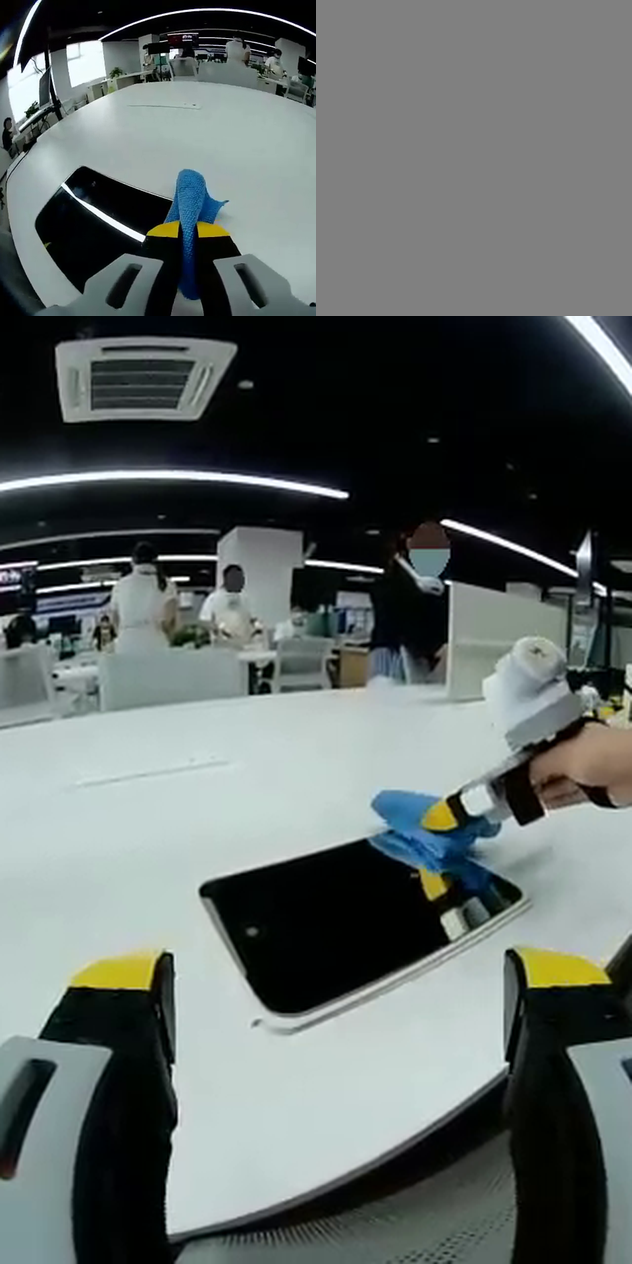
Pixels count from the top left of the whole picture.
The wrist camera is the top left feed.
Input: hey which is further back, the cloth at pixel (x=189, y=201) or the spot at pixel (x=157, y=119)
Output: the spot at pixel (x=157, y=119)
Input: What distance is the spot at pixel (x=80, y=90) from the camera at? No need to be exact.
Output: 3896 mm
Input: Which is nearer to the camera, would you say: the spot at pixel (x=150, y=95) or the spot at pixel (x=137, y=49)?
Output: the spot at pixel (x=150, y=95)
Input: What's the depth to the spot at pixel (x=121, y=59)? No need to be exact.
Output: 4691 mm
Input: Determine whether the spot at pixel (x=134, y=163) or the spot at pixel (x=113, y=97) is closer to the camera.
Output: the spot at pixel (x=134, y=163)
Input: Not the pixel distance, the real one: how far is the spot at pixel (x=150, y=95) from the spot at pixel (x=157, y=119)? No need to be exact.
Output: 338 mm
